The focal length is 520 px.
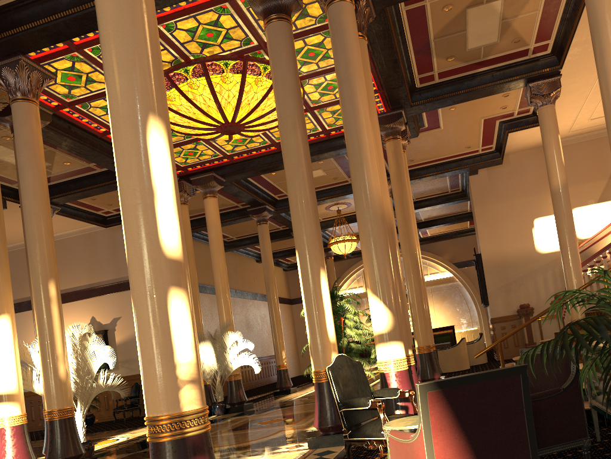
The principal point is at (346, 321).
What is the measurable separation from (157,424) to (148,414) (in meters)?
0.10

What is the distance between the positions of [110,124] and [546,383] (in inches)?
136

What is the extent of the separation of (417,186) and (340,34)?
1179 cm

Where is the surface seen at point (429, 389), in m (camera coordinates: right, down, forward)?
(0.42, 0.33, 2.56)

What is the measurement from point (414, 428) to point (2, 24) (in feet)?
25.1

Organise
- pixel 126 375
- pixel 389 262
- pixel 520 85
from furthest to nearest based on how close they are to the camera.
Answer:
pixel 126 375 → pixel 520 85 → pixel 389 262

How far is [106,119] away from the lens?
9.98m

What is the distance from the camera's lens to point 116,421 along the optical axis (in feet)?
51.7

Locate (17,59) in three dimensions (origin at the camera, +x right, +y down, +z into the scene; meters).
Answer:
(-4.65, -3.66, 7.24)

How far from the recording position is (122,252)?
16578 millimetres

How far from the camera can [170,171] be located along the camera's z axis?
315 centimetres

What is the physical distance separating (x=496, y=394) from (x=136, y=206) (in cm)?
230

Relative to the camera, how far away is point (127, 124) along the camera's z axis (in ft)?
10.0

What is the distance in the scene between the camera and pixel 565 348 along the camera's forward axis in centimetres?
245

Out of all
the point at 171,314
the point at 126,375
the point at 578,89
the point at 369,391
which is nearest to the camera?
the point at 171,314

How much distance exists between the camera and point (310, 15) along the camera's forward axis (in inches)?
309

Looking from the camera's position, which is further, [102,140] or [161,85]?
[102,140]

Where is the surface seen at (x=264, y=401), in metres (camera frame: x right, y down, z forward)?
(-2.25, 2.21, 14.38)

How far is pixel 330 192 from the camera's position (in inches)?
648

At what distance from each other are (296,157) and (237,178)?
7.53m

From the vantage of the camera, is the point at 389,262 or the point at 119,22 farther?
the point at 389,262

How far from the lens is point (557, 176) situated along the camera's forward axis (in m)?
10.5

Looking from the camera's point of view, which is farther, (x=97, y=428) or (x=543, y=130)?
(x=97, y=428)
